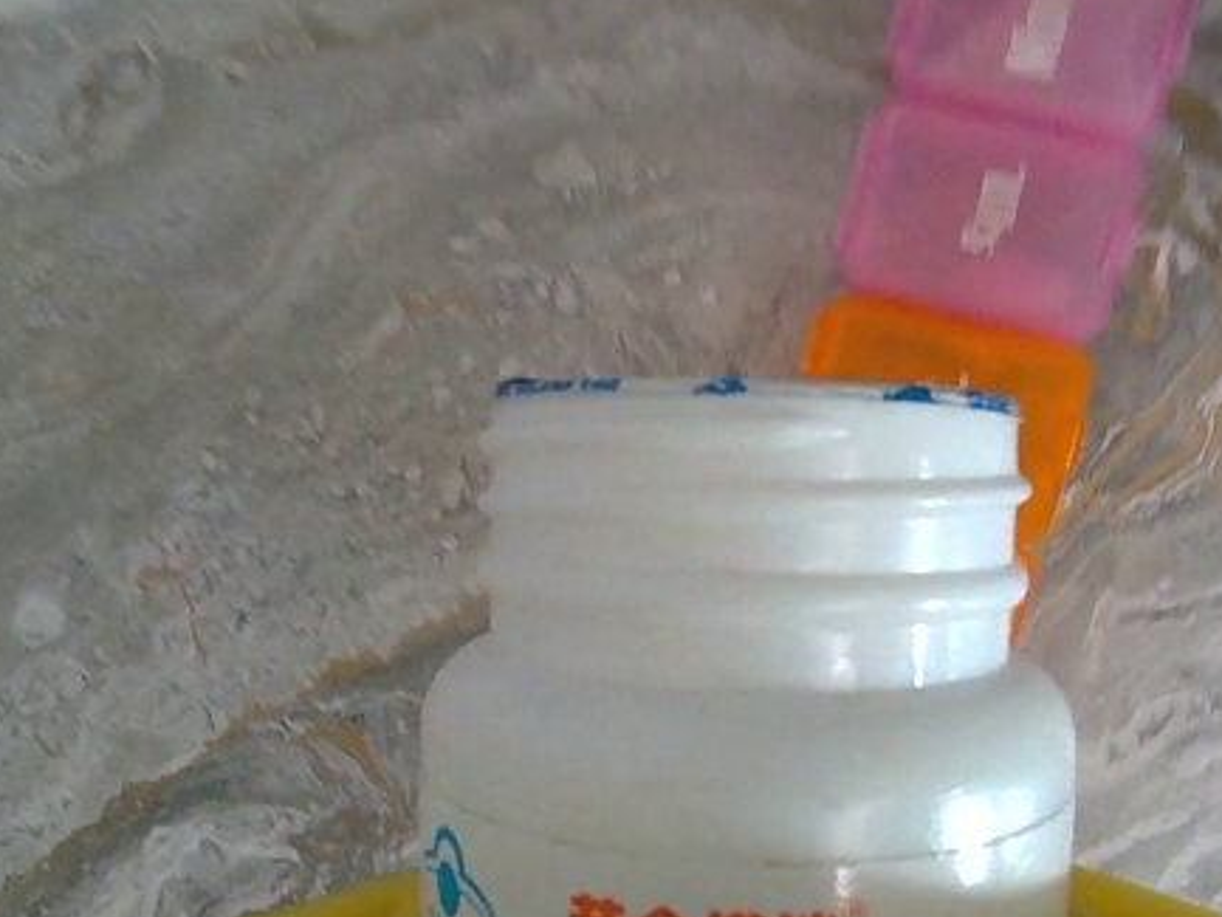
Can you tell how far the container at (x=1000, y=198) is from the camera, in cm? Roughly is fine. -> 16 cm.
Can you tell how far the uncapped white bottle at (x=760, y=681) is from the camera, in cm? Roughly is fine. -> 6 cm.
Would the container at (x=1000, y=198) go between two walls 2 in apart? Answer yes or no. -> yes
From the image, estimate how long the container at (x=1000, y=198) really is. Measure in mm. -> 40 mm end to end.
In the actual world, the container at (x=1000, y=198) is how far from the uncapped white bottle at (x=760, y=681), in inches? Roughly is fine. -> It's about 5 in.
